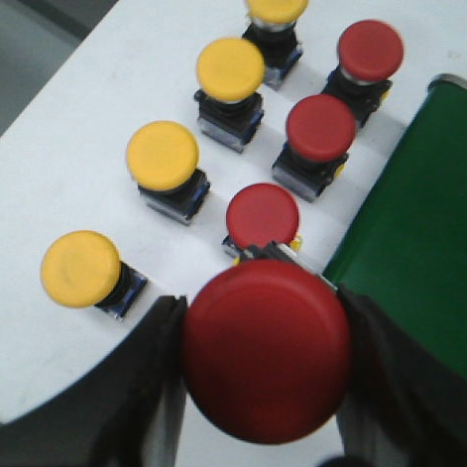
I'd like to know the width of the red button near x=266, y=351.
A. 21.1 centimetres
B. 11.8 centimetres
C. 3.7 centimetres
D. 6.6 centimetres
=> C
